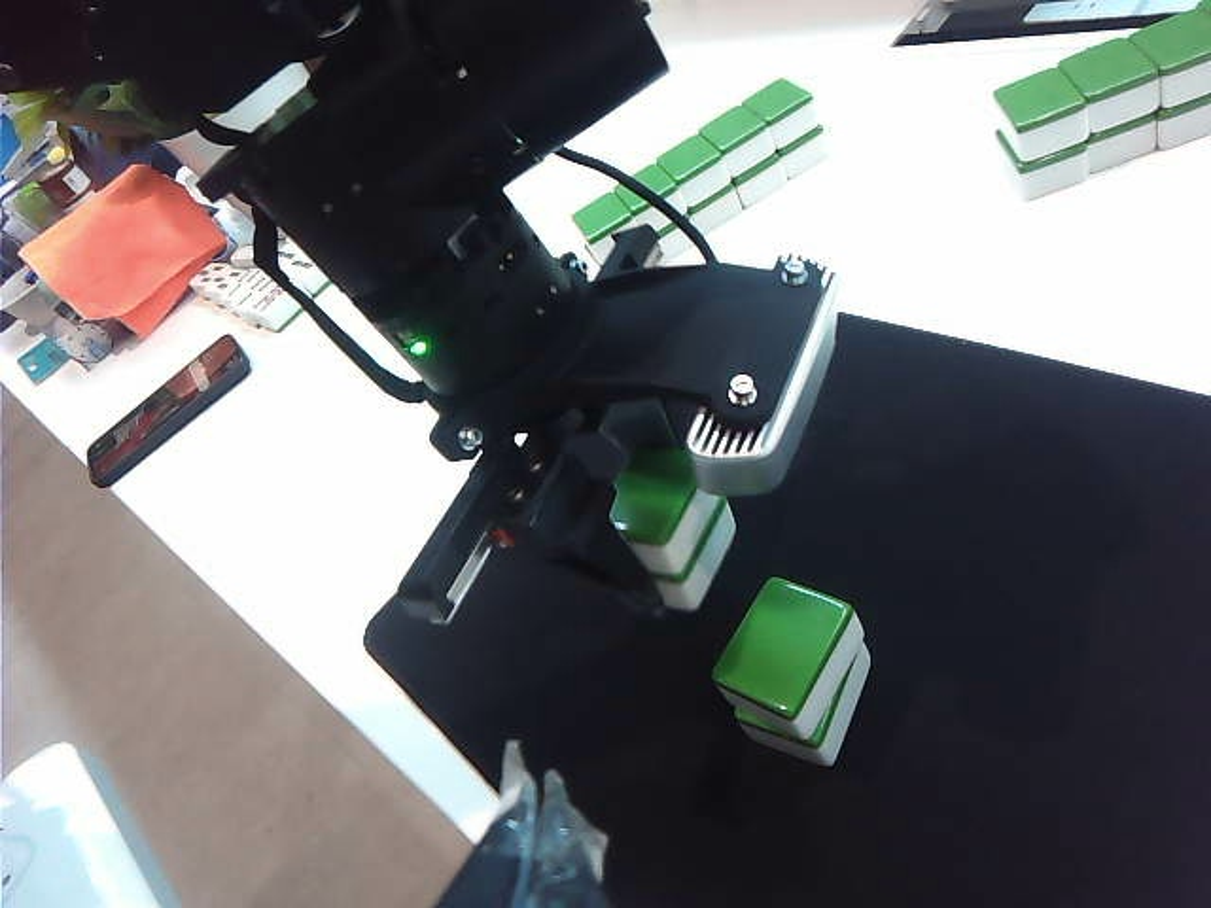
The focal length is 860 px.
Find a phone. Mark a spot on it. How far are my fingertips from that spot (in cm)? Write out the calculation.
Where the fingertips would meet: at (536, 786), depth ≈ 9.6 cm
Phone: at (220, 367), depth ≈ 71.9 cm
Ahead = object depth - fingertip depth = 71.9 - 9.6 = 62.3 cm
Right of the fingertips ≈ -32.1 cm
Down from the fingertips ≈ -10.7 cm
Straight-line distance = sqrt(ahead^2 + right^2 + down^2) = sqrt(62.3^2 + (-32.1)^2 + (-10.7)^2) = 70.9 cm
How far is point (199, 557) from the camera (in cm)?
56.8
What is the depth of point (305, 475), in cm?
57.7
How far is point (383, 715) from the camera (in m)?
0.409
